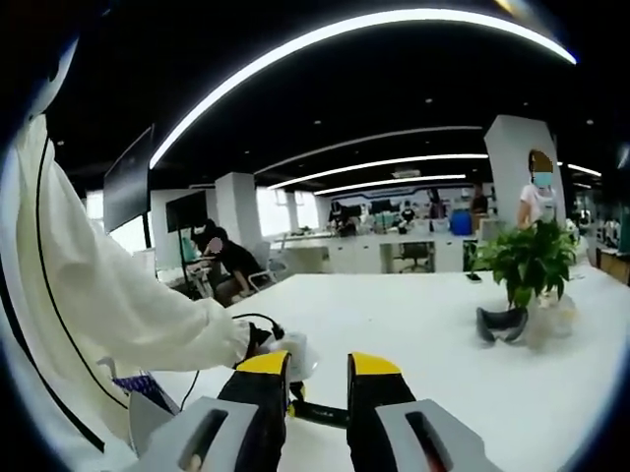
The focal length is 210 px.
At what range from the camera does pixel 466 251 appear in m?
2.109

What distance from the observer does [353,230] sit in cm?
390.8

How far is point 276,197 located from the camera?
4.516 m

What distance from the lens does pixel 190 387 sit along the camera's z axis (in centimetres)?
38.3

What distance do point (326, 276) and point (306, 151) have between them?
9.680ft

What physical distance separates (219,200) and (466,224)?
14.755 feet

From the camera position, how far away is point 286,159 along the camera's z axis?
12.083 ft

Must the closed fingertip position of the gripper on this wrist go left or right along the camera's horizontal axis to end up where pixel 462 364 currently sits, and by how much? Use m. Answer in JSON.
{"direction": "right", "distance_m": 0.342}

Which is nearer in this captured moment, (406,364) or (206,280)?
(406,364)

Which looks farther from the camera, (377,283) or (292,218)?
(292,218)

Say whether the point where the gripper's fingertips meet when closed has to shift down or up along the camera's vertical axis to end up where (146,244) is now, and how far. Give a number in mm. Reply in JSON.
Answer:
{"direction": "up", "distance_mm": 101}

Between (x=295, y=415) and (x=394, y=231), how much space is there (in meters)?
3.528

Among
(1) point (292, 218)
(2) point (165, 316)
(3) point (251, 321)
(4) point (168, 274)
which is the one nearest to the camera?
(2) point (165, 316)

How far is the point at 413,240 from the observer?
99.73 inches

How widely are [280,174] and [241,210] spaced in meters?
1.278

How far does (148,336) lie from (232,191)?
4.033m

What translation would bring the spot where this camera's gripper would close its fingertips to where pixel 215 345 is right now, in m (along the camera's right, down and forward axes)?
(-0.150, 0.071, 0.115)

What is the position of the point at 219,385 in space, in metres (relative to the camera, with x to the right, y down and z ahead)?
(-0.244, 0.333, 0.405)

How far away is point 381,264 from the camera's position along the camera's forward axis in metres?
2.732

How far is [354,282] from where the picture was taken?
1128 mm

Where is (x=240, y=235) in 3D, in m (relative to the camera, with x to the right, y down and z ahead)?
(-1.455, -0.358, 3.824)

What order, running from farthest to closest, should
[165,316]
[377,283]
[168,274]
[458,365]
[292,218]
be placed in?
1. [292,218]
2. [168,274]
3. [377,283]
4. [458,365]
5. [165,316]

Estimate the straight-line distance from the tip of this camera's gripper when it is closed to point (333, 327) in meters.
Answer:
0.585

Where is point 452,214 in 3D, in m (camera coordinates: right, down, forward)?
(1.927, -0.556, 2.450)

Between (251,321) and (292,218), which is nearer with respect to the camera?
(251,321)

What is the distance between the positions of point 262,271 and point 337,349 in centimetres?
191.8

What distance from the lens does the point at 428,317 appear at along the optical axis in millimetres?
623
